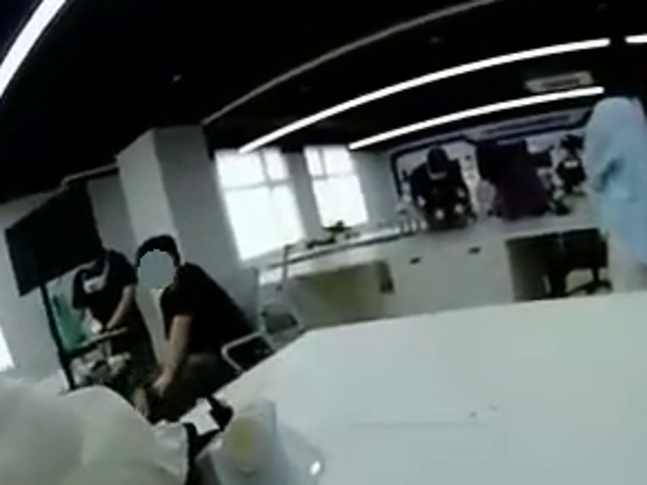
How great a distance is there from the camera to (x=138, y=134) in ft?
13.901

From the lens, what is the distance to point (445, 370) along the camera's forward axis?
792 mm

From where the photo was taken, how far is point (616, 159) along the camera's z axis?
1475mm

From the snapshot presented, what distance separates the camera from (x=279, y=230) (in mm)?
4969

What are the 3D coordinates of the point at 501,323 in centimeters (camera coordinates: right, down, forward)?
(39.0, 17.2, 96.9)

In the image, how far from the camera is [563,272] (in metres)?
2.867

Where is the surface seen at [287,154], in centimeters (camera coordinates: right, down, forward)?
(-41.4, -98.3, 516.9)

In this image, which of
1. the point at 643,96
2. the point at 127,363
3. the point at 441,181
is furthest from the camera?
the point at 441,181

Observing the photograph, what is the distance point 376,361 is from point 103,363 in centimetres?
180.0

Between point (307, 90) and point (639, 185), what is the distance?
3.575 m

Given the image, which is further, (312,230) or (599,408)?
(312,230)

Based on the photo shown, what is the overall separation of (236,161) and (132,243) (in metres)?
1.338

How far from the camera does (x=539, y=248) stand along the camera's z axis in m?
2.862

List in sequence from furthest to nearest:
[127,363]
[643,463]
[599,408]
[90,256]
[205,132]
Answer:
[205,132] → [127,363] → [90,256] → [599,408] → [643,463]

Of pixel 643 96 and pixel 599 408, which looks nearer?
pixel 599 408

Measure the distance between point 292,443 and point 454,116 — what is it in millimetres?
4777

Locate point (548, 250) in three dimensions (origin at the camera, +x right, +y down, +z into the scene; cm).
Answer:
(146.6, 0.2, 287.0)

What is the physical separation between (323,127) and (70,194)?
11.973 ft

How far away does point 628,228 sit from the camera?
1489mm

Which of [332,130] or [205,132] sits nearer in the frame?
[205,132]

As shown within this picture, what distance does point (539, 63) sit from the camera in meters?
4.117

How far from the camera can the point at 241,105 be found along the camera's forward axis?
173.69 inches

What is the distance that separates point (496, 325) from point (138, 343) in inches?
78.85
